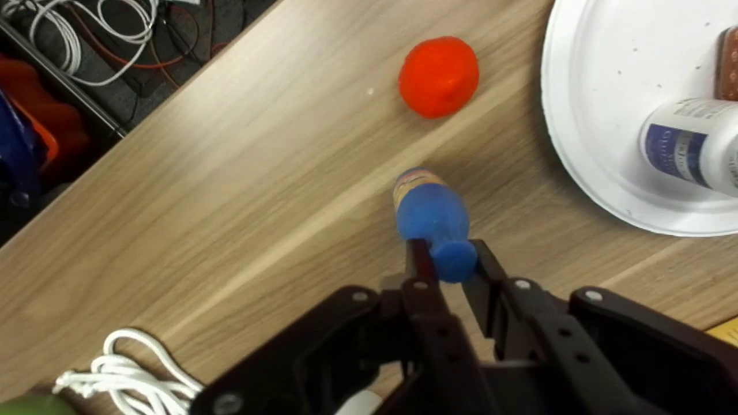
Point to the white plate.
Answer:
(605,104)

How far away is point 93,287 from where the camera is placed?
0.32 metres

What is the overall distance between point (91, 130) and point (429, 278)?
4.764 ft

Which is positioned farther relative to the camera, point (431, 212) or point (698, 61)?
point (698, 61)

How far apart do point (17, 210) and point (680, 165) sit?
135.6cm

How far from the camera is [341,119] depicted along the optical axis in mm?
273

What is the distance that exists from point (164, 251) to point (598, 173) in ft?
0.98

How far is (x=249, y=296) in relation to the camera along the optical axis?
32.0 centimetres

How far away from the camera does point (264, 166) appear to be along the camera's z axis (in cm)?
28.6

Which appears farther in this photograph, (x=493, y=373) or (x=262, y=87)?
(x=262, y=87)

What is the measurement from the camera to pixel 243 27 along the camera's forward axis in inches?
49.59

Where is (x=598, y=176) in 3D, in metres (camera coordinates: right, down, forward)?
(0.140, -0.021, 0.259)

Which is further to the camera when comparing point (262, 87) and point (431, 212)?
point (262, 87)

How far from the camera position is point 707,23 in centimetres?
24.5

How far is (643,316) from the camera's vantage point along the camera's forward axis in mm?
111

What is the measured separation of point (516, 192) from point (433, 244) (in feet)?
0.47

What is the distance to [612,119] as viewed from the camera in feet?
0.87

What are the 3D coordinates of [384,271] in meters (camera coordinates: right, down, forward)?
(0.010, 0.045, 0.308)
